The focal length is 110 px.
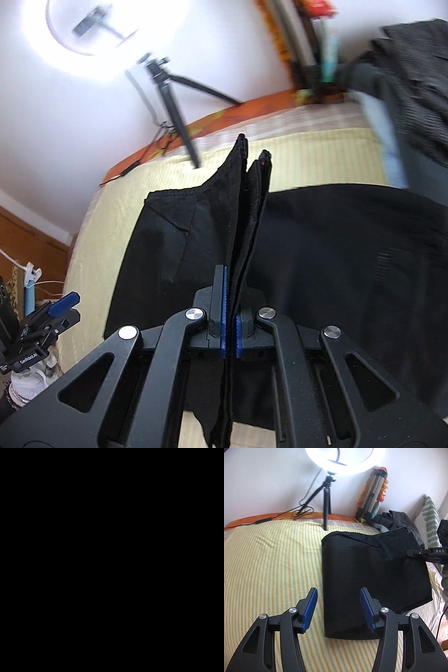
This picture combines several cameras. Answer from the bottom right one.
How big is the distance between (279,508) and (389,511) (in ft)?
1.786

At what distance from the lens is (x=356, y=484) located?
39.6cm

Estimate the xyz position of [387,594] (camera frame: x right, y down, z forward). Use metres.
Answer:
(0.106, 0.072, 0.192)

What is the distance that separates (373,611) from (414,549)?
253mm

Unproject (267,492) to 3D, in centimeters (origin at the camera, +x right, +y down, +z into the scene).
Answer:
(-27.7, -27.1, 29.4)

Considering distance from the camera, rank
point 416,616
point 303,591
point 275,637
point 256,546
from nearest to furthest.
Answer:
point 416,616 → point 275,637 → point 303,591 → point 256,546

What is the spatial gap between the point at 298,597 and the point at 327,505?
0.992ft

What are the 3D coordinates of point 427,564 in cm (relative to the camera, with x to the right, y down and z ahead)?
(58.3, 2.3, 49.2)

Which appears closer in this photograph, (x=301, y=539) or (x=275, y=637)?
(x=275, y=637)

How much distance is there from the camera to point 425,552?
178mm

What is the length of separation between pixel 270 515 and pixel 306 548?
0.878ft

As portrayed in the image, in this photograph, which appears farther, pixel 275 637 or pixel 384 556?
pixel 384 556

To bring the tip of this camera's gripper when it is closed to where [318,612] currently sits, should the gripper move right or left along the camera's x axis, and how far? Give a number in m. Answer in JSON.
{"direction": "left", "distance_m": 0.036}

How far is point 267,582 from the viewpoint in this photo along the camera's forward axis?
0.183 meters

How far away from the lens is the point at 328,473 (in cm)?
27.3

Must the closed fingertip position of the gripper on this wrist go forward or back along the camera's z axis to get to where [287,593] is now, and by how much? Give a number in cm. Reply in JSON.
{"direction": "forward", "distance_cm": 5.4}

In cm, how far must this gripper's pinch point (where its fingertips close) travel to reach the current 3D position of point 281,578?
13.7

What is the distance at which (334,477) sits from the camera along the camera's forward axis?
1.133ft

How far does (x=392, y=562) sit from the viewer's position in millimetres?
234

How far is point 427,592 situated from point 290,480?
567 mm

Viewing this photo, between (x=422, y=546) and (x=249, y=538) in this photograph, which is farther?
(x=422, y=546)

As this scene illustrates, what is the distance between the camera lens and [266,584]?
0.585ft

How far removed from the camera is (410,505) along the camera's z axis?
1.916 ft

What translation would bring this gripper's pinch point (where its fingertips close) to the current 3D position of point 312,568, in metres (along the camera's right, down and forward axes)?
(-0.057, -0.017, 0.109)

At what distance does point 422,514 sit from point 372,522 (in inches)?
21.19

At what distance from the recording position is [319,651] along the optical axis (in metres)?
0.124

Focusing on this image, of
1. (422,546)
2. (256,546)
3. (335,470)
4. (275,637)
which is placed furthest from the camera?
(422,546)
